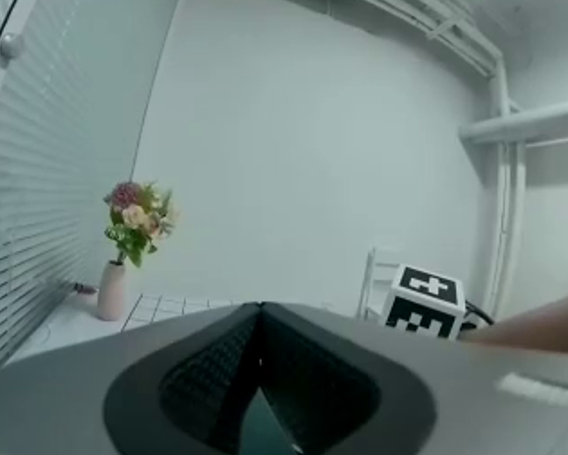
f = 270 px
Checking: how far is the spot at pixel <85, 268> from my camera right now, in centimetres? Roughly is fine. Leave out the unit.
75
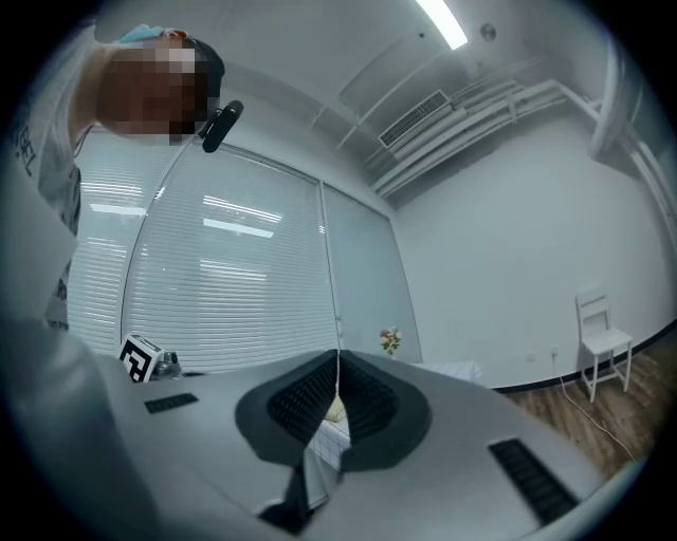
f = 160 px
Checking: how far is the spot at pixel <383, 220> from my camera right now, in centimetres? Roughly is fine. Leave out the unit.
196
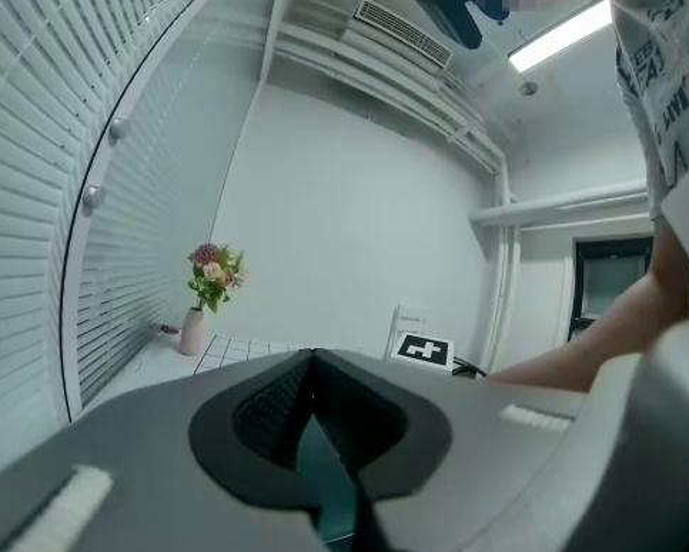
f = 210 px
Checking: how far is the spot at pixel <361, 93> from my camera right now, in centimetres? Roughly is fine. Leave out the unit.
182
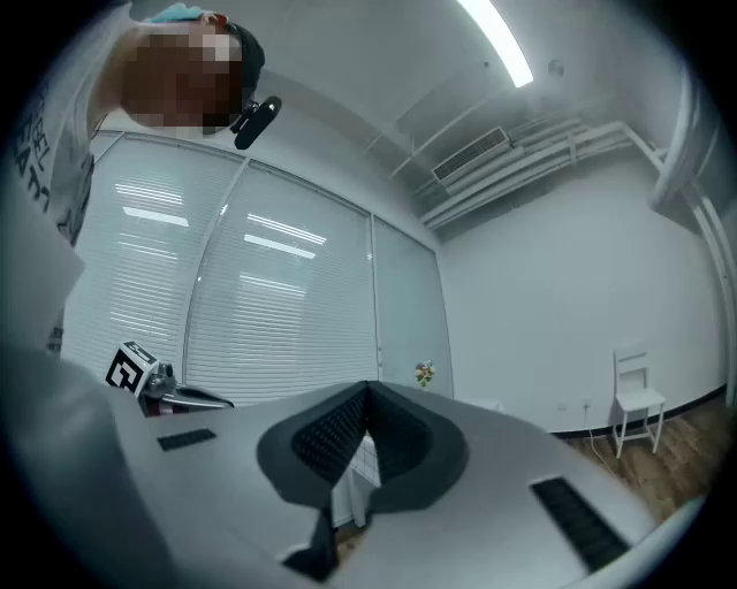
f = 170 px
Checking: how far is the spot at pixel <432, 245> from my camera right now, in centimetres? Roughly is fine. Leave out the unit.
223
